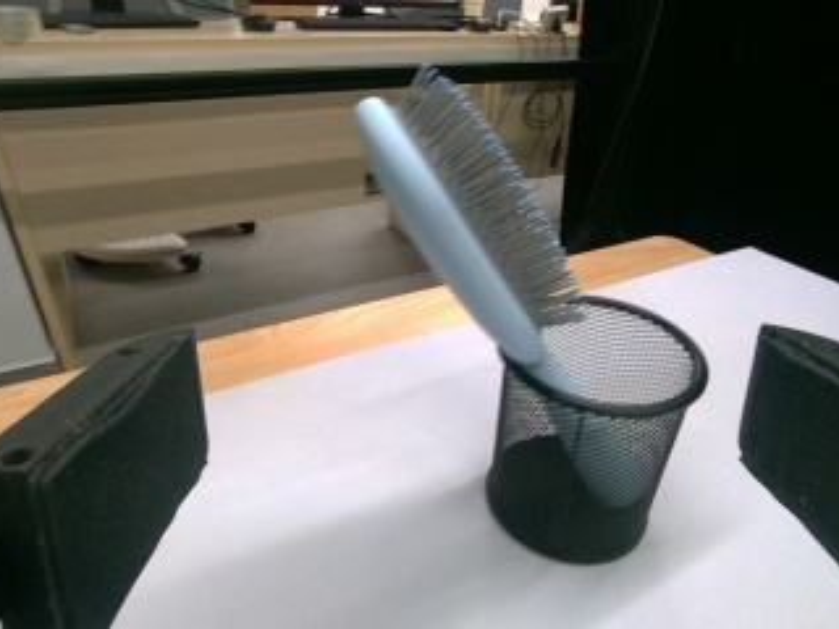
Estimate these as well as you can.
Question: Suppose a robot must pull the cup, not push it, so it lines up with the image centre. Which side of the cup should the gripper hold, left or right?
Answer: left

Question: Which side of the frame, left or right, is free of the cup?
Answer: left

